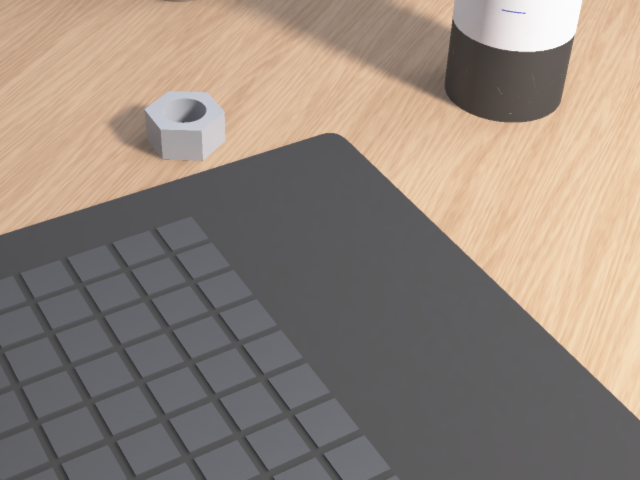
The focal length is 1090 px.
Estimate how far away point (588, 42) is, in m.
0.60
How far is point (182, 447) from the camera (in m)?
0.36
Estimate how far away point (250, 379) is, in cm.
38.3
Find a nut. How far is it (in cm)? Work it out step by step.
Position in the image: (189, 135)
Opposite edges: (146, 126), (224, 126)
Size in pixels = 224 - 146 = 78 px
Actual size ≈ 3.6 cm
Distance = focal length · actual size / size in pixels = 1090 · 3.6 / 78 = 50.3 cm
